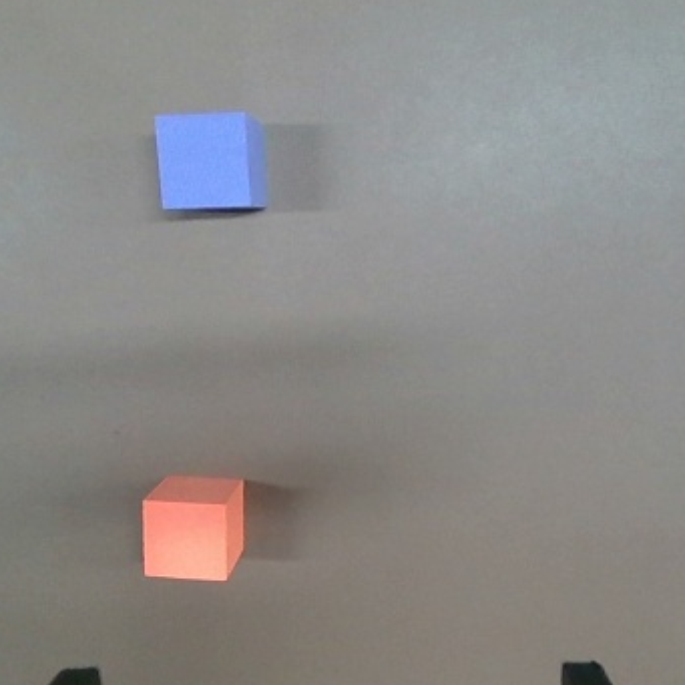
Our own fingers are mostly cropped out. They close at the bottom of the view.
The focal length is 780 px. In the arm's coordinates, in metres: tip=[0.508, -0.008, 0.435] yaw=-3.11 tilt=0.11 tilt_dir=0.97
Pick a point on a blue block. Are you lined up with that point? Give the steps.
Blue block: pixel (207, 151)
Going straight down, the gripper lands at: (401, 355)
Gap right in the picture ≈ -0.123 m
Gap up in the picture ≈ 0.145 m
Picture right, in the arm's axes = (cos(yaw), sin(yaw)) = (cos(-3.11), sin(-3.11)) = (-1.000, -0.032)
Picture up, in the arm's axes = (-sin(yaw), cos(yaw)) = (0.032, -1.000)
Move = gap right × picture right + gap up × picture up = -0.123 × (-1.000, -0.032) + 0.145 × (0.032, -1.000) = (0.128, -0.141) m
Target = tip + move = (0.508, -0.008) + (0.128, -0.141) = (0.636, -0.149) m
Distance to move = √(0.128² + (-0.141)²) = 0.190 m
Lined up (within 0.02 m)? 0.190 ≥ 0.02, so no
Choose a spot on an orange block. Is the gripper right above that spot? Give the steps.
Orange block: pixel (193, 517)
Going straight down, the gripper lands at: (401, 355)
Gap right in the picture ≈ -0.151 m
Gap up in the picture ≈ -0.109 m
Picture right, in the arm's axes = (cos(yaw), sin(yaw)) = (cos(-3.11), sin(-3.11)) = (-1.000, -0.032)
Picture up, in the arm's axes = (-sin(yaw), cos(yaw)) = (0.032, -1.000)
Move = gap right × picture right + gap up × picture up = -0.151 × (-1.000, -0.032) + (-0.109) × (0.032, -1.000) = (0.148, 0.114) m
Target = tip + move = (0.508, -0.008) + (0.148, 0.114) = (0.656, 0.106) m
Distance to move = √(0.148² + 0.114²) = 0.187 m
Lined up (within 0.02 m)? 0.187 ≥ 0.02, so no
